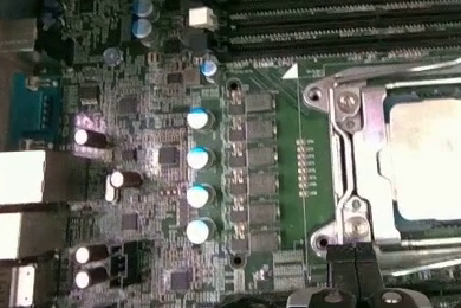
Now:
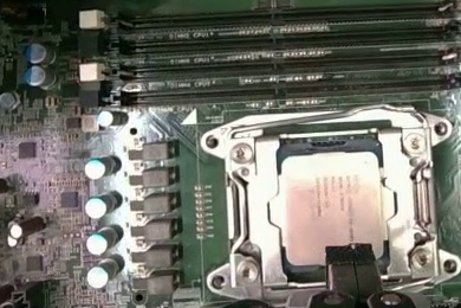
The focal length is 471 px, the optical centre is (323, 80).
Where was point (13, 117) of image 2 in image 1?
[115, 74]
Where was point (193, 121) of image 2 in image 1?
[294, 75]
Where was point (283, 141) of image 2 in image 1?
[389, 91]
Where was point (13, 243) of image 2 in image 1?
[110, 197]
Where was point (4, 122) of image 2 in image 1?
[106, 78]
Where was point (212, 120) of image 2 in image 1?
[313, 73]
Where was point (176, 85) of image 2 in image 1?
[278, 39]
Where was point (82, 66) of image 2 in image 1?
[192, 11]
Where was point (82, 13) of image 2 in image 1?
out of view
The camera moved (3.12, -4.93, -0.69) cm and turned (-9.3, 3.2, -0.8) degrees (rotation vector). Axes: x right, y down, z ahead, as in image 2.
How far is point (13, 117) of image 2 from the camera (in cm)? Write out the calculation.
Same point in image 1: (115, 74)
Lens distortion: too large to triangulate
Estimated depth ≈ 18.9 cm
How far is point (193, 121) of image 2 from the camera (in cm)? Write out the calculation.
Same point in image 1: (294, 75)
Lens distortion: small
Corrected for the turn = (294, 75) rotated by (9.3, -3.2, 0.8) degrees = (267, -3)
Parallax in y = -3 - 121 = -124 px
Pixels from centre = -3 - 80 = -83 px
Depth = (focal length * move down - pixels from centre * move ahead) / parallax = (471 * (-4.93) - (-83) * (-0.69)) / (-124) = (-2322.03 - 57.27) / (-124) = -2379.3 / (-124) = 19.2 cm
